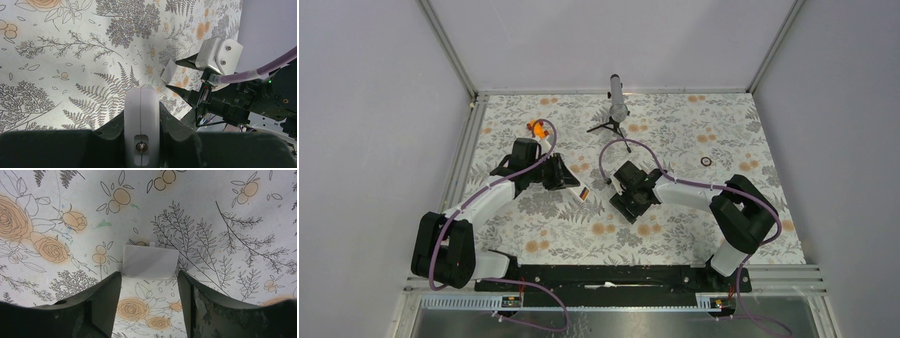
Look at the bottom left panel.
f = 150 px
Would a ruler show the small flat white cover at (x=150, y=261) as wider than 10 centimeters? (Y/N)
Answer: N.
